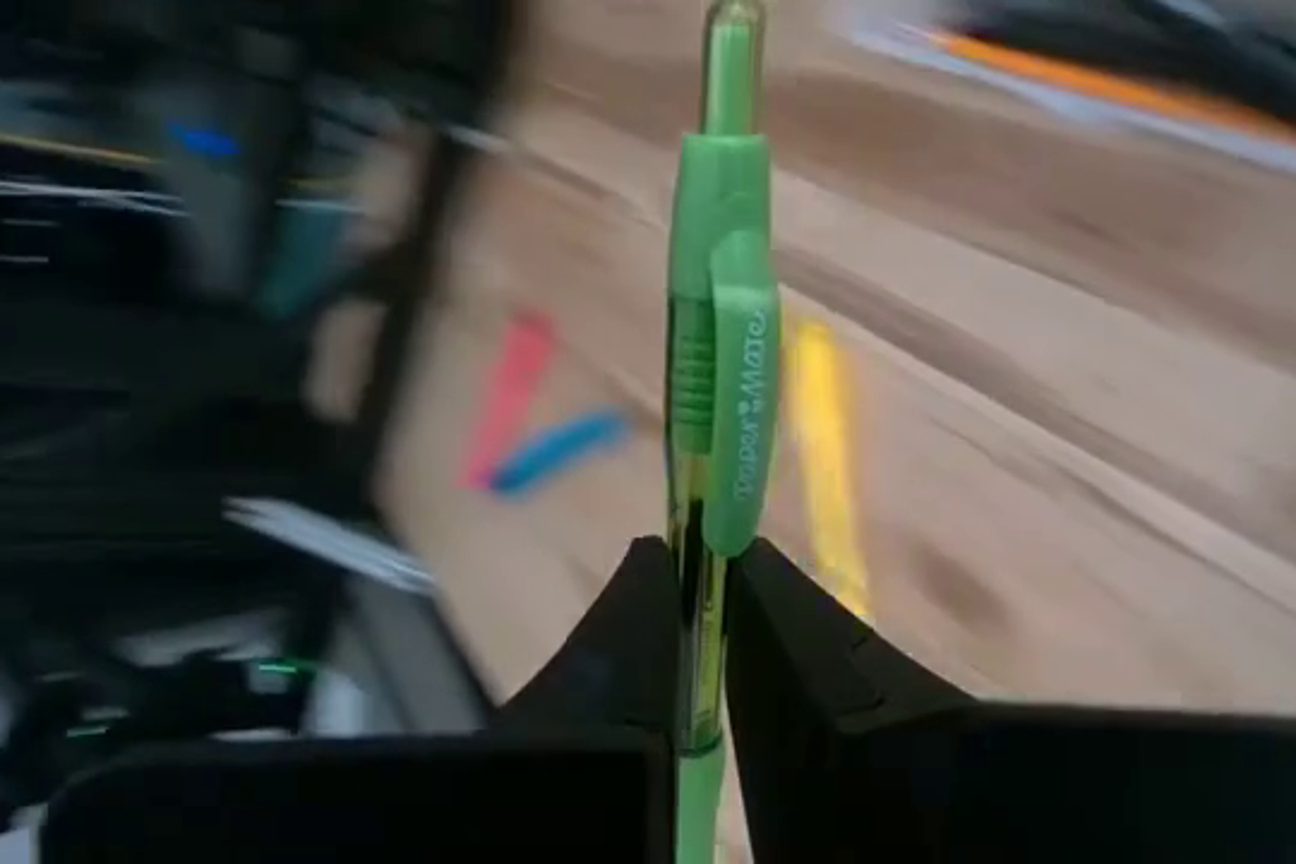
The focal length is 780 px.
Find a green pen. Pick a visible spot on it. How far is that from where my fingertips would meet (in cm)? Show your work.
Where the fingertips would meet: pixel (694, 564), depth ~ 10.9 cm
Green pen: pixel (726, 301), depth ~ 8.3 cm
Forward = object depth - fingertip depth = 8.3 - 10.9 = -2.6 cm
Right of the fingertips ~ 0.1 cm
Down from the fingertips ~ -3.2 cm
Total distance = sqrt(forward**2 + right**2 + down**2) = sqrt((-2.6)**2 + 0.1**2 + (-3.2)**2) = 4.1 cm
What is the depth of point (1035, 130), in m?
0.26
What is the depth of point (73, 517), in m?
0.53
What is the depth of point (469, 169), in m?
0.56
